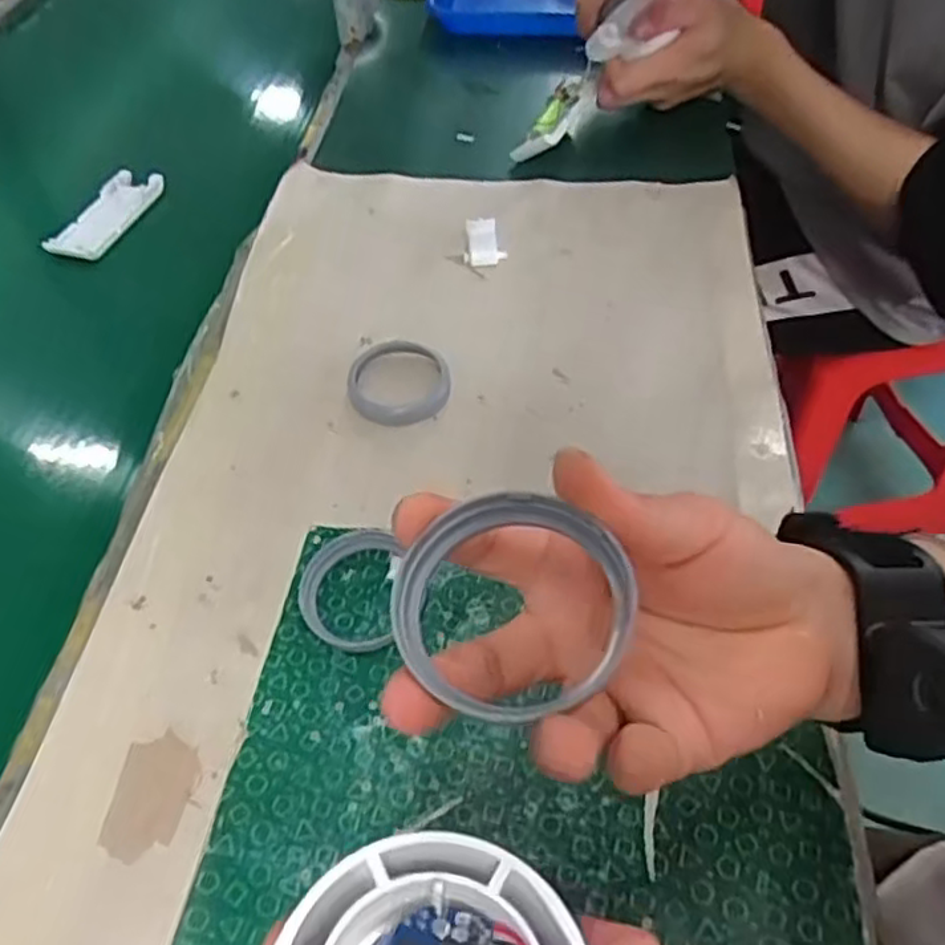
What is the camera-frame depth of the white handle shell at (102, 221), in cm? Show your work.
Edge pixels: (64, 257), (153, 173)
Physical span across the line of sight ~ 9.3 cm
Span in pixels = sqrt((153 - 64)**2 + (257 - 173)**2) = 122 px
Focal length ~ 800 px
Distance from the camera = focal length * physical span / span in pixels = 800 * 9.3 / 122 = 61.0 cm
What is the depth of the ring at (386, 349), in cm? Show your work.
Edge pixels: (347, 383), (450, 383)
Physical span across the line of sight ~ 5.9 cm
Span in pixels = 450 - 347 = 103 px
Distance from the camera = focal length * physical span / span in pixels = 800 * 5.9 / 103 = 45.8 cm
